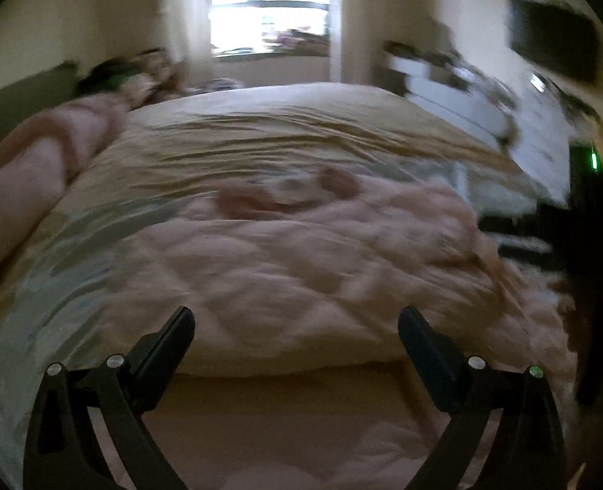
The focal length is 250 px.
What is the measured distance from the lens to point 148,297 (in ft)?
0.69

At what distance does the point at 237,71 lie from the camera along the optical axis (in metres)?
2.03

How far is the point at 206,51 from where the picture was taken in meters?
1.67

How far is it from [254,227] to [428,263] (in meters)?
0.19

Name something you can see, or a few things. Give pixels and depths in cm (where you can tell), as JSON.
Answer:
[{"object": "window", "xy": [270, 18]}, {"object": "shelves", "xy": [478, 88], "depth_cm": 130.2}]

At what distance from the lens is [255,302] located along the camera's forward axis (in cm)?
19.9

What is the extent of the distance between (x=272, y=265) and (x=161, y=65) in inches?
83.88

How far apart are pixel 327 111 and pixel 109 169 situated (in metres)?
0.78

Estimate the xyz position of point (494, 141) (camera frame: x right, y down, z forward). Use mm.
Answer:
(1197, -629, 1105)

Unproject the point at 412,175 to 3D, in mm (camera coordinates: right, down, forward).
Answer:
(238, -148, 483)

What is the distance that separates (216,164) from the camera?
526 millimetres

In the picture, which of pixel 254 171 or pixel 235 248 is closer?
pixel 235 248

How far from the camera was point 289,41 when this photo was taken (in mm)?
1955

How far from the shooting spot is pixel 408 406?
0.17 m

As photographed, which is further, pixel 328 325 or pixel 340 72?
pixel 340 72

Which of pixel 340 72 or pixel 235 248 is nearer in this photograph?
pixel 235 248

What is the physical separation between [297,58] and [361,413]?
2.79m

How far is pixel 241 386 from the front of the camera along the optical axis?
0.633ft
